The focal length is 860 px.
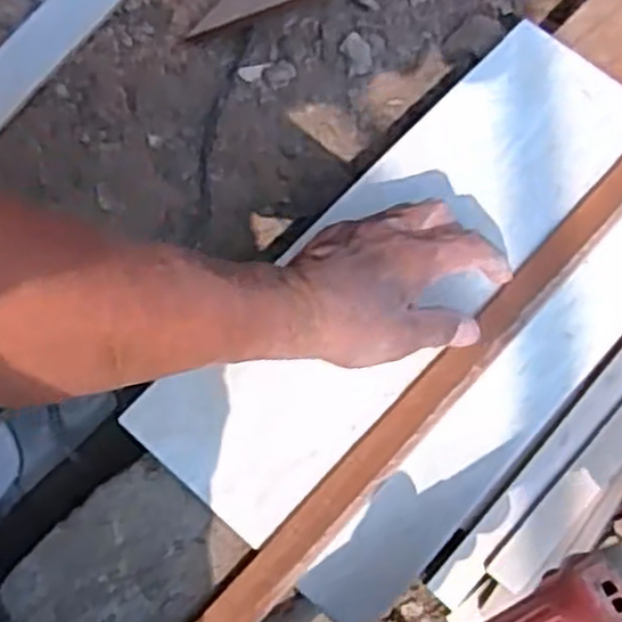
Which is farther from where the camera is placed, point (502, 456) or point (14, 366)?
point (502, 456)

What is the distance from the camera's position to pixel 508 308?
53.5 centimetres

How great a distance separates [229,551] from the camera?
51.0cm

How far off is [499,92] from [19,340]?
1.280ft

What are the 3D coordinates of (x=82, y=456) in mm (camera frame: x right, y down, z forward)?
(-157, 102, 620)

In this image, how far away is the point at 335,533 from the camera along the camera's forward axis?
495 millimetres

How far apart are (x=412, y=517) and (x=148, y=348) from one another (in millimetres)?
203

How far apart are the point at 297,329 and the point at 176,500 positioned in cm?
15.6

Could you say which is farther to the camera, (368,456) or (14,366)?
(368,456)

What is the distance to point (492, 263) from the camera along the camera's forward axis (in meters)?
0.493

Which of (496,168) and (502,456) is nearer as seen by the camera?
(502,456)

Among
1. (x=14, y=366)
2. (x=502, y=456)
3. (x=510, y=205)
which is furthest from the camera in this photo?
(x=510, y=205)

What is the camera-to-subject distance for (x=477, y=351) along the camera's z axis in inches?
20.48

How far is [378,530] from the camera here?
19.64 inches

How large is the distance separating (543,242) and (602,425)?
0.453 ft

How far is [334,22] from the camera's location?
0.766m

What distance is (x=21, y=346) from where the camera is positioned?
0.339 m

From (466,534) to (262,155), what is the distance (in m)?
0.348

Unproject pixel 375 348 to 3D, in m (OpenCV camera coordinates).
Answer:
(0.035, 0.020, 0.462)

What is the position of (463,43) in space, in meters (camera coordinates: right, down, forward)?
(0.132, -0.229, 0.744)

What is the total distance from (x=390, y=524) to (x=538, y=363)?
0.135 m

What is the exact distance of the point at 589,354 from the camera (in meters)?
0.526

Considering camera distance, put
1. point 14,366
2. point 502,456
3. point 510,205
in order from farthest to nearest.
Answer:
1. point 510,205
2. point 502,456
3. point 14,366
